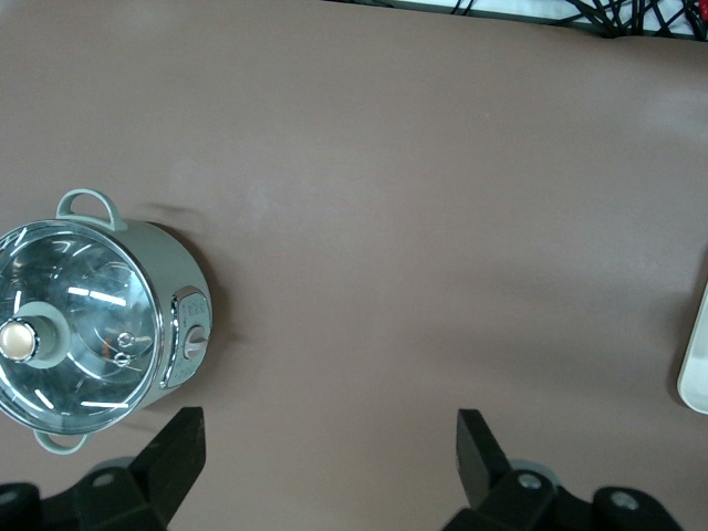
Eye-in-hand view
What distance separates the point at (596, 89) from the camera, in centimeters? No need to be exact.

51

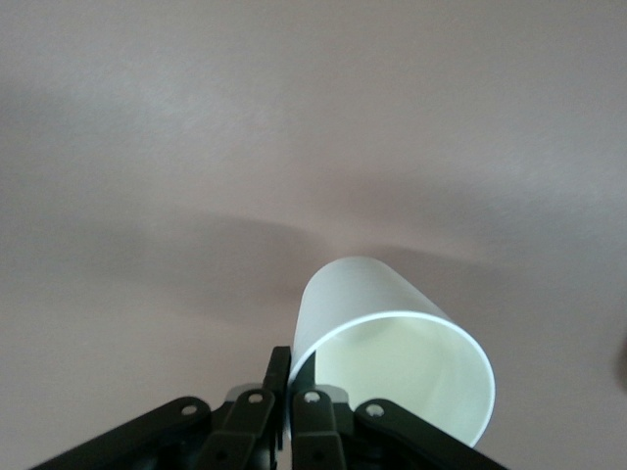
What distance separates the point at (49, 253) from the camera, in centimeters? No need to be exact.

27

